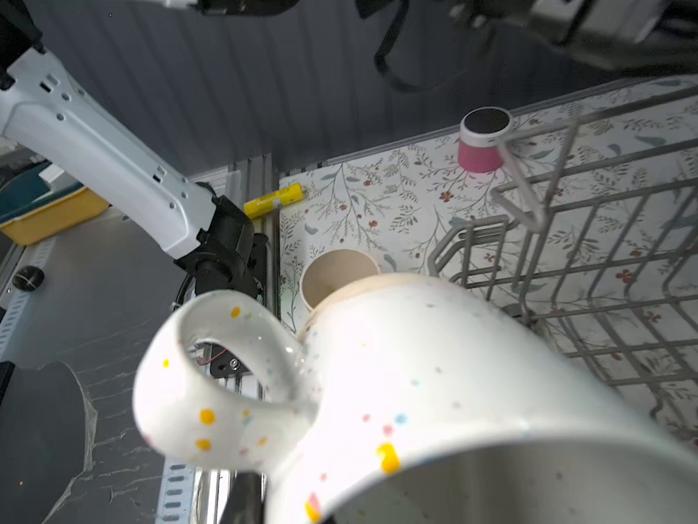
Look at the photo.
Depth reading at the point at (x=120, y=66)?
about 20.3 in
What's the camera-distance offset of the point at (x=358, y=48) beyond the point at (x=19, y=478)?
about 8.1 in
Would you say the point at (x=120, y=242) lies more than 10 in from where the camera is?
yes
Estimate the true distance between the point at (x=673, y=400) and the point at (x=120, y=242).
about 28.8 in
please estimate depth for the point at (x=394, y=121)
about 26.6 in
How much farther off is the point at (x=303, y=166) than the point at (x=673, y=400)?
about 13.7 in
